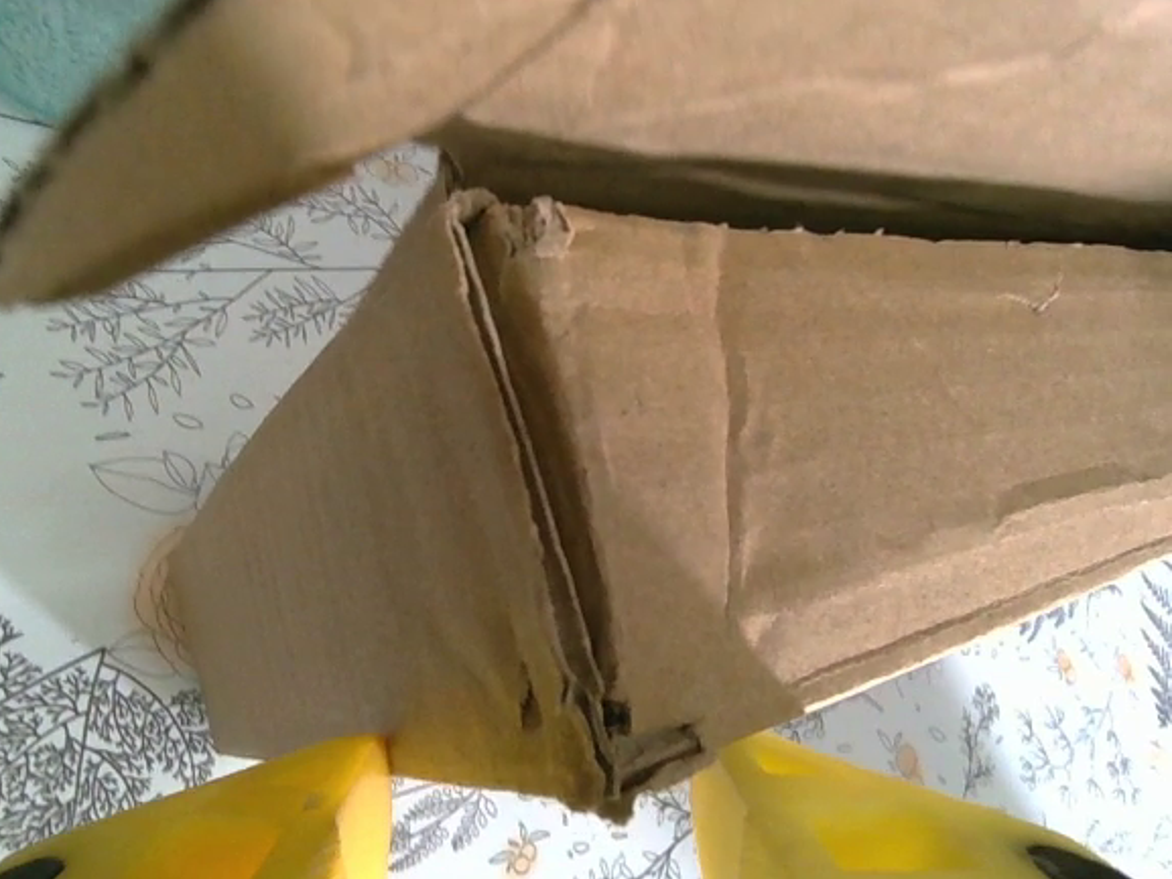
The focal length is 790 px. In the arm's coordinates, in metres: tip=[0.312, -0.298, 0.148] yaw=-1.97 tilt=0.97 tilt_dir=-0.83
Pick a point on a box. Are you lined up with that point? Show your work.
Box: at (848, 437)
Spot straight below the gripper: (544, 767)
Offset right in the picture ≈ 0.017 m
Offset up in the picture ≈ 0.032 m
Picture right, in the arm's axes = (cos(yaw), sin(yaw)) = (cos(-1.97), sin(-1.97)) = (-0.389, -0.921)
Picture up, in the arm's axes = (-sin(yaw), cos(yaw)) = (0.921, -0.389)
Move = offset right × picture right + offset up × picture up = 0.017 × (-0.389, -0.921) + 0.032 × (0.921, -0.389) = (0.023, -0.028) m
New position = tip + move = (0.312, -0.298) + (0.023, -0.028) = (0.335, -0.326) m
Length of the move = √(0.023² + (-0.028)²) = 0.036 m
Lined up (within 0.02 m)? 0.036 ≥ 0.02, so no
